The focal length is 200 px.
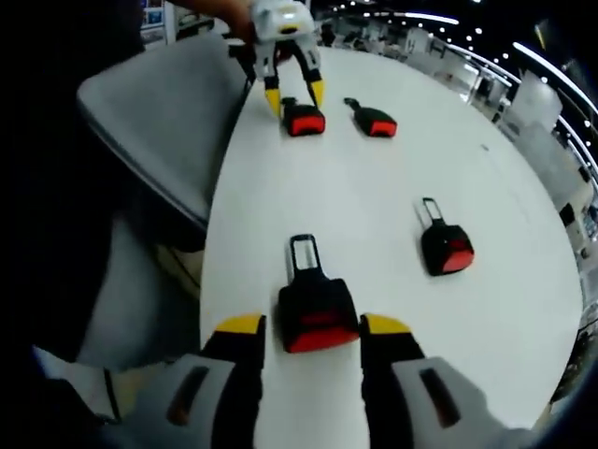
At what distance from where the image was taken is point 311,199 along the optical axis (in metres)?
0.196

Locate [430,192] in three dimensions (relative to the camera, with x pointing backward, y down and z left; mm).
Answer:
(-216, -46, -162)

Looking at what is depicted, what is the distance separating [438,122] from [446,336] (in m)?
0.488

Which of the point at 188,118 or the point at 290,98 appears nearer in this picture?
the point at 188,118

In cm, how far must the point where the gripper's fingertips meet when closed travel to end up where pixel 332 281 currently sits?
3.0

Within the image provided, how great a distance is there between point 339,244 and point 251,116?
0.268 m

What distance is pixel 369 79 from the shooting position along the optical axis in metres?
0.490

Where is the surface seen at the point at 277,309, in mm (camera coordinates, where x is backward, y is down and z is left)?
(-139, 61, 21)

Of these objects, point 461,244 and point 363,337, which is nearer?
point 363,337

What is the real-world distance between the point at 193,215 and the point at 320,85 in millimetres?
256

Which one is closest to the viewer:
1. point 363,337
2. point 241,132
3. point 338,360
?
point 363,337

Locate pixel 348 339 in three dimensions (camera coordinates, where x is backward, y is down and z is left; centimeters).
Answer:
(-11.0, 7.1, -2.8)

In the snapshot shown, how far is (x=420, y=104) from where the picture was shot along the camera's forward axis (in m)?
0.421

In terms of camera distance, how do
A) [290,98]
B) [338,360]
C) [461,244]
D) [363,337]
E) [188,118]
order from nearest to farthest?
1. [363,337]
2. [338,360]
3. [461,244]
4. [188,118]
5. [290,98]

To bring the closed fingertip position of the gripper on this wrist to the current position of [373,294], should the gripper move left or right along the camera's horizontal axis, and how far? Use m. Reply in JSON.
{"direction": "right", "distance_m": 0.051}

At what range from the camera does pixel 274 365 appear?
0.116 metres

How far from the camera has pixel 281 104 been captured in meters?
0.318

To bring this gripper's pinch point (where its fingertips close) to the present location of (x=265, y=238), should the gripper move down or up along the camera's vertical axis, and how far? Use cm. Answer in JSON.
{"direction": "up", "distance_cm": 5.3}

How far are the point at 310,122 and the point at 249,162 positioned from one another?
0.099m

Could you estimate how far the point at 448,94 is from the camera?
694 millimetres

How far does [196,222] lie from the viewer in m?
0.179

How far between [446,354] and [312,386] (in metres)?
0.122

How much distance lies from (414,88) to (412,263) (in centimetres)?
76.6

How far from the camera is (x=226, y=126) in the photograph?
0.976 ft

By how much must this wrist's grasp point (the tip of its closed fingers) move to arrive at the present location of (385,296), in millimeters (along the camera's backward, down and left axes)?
(-22, -6, -62)

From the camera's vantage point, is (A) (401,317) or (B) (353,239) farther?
(B) (353,239)

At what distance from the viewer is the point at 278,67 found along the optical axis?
520 millimetres
